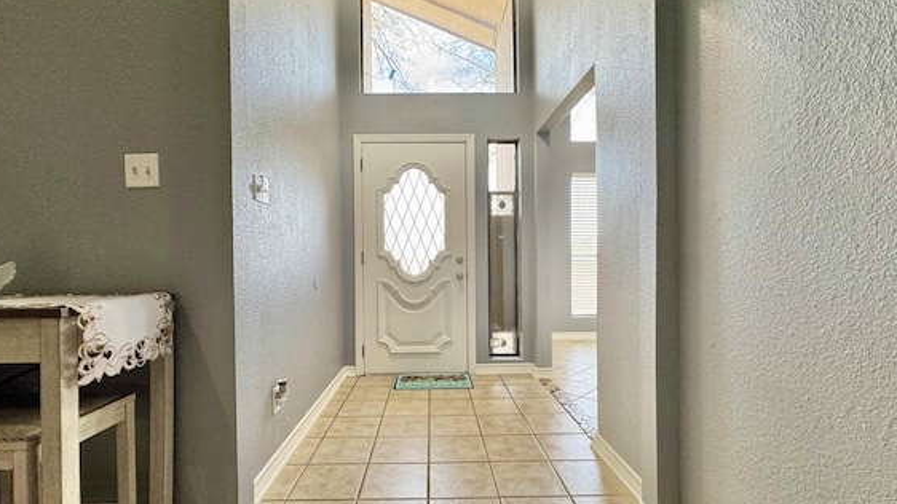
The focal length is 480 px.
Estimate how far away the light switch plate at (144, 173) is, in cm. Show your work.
Opposite edges: (124, 170), (160, 170)
Actual size ≈ 11.6 cm
Size in pixels = 160 − 124 = 36 px
Depth = focal length × actual size ÷ size in pixels = 480 × 11.6 ÷ 36 = 154.7 cm
